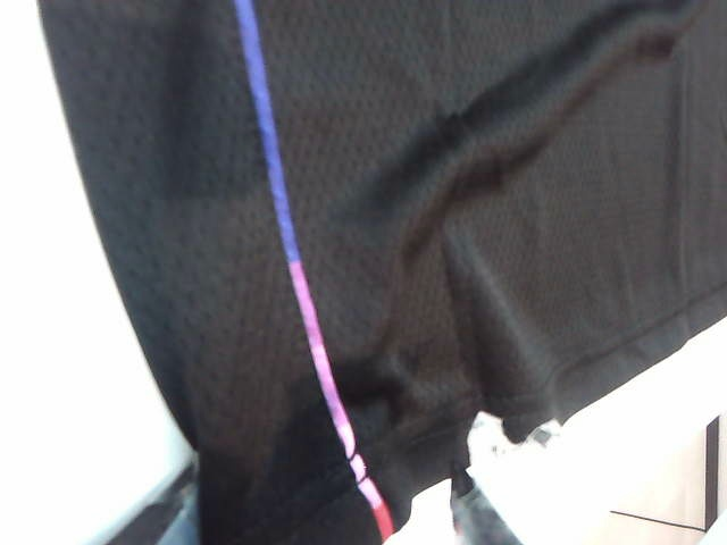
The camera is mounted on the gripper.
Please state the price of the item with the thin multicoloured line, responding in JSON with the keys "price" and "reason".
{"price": null, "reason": "The price cannot be determined from the photograph."}
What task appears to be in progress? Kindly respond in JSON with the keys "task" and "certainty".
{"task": "Handling a piece of cloth, possibly a garment", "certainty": "The exact purpose, such as folding or hanging, is not clear from this single image."}
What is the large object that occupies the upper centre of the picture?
It is a piece of dark, textured fabric with a thin coloured stripe running down it.
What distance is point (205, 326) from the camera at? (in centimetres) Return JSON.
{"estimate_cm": 9.9}
